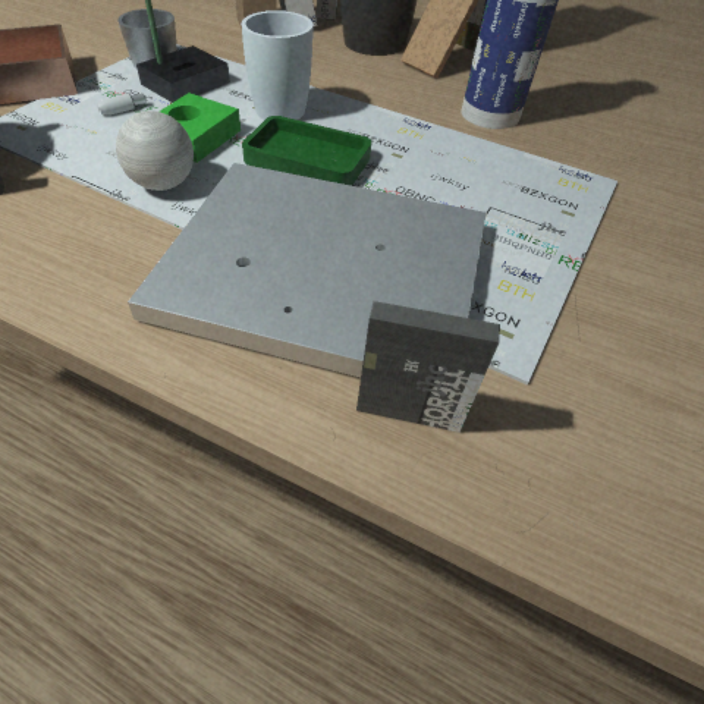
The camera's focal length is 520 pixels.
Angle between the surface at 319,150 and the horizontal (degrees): 0 deg
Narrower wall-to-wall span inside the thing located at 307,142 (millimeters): 52 mm
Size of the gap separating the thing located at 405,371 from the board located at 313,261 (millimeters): 7 mm
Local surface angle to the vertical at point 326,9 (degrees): 0 deg
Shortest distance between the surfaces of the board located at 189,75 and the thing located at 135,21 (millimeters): 8 mm
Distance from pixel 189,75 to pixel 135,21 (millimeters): 116 mm
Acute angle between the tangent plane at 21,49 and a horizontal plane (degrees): 90 deg
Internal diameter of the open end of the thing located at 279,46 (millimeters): 54 mm
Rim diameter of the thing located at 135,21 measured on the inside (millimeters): 48 mm
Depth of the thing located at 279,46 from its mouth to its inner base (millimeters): 72 mm
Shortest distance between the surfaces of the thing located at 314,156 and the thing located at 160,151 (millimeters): 44 mm
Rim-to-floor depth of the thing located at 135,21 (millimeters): 33 mm
